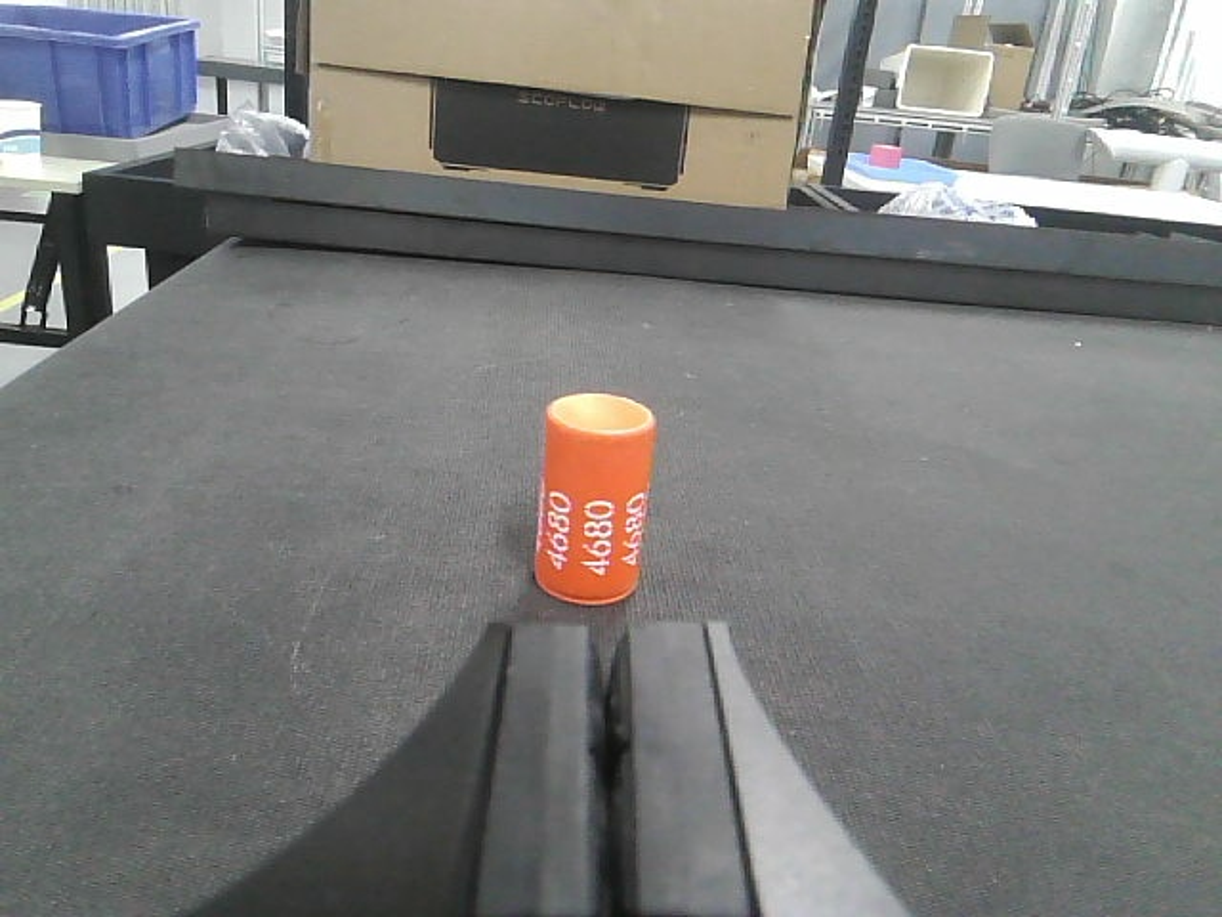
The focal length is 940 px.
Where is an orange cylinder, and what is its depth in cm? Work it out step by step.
Location: (594, 497)
Opposite edges: (586, 605), (603, 394)
Apparent span = √((603 - 586)² + (605 - 394)²) = 212 px
Real span ≈ 8.9 cm
Distance from the camera = focal length × real span / apparent span = 940 × 8.9 / 212 = 39.5 cm
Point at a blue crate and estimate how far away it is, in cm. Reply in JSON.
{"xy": [94, 67], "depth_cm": 131.4}
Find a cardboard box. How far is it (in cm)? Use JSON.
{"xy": [562, 86], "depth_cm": 86.9}
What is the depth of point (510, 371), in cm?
65.1
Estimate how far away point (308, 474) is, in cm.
48.2
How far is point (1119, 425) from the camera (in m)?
0.667
